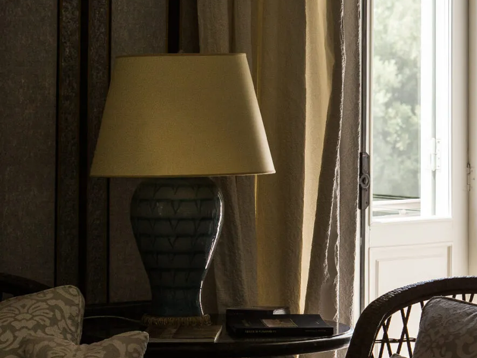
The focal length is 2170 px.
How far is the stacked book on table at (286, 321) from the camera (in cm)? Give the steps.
Edges: (225, 322), (334, 323)
Physical size ~ 27.6 cm
Apparent size = sqrt((334 - 225)**2 + (323 - 322)**2) = 109 px
Distance from the camera = focal length * physical size / apparent size = 2170 * 27.6 / 109 = 549.5 cm
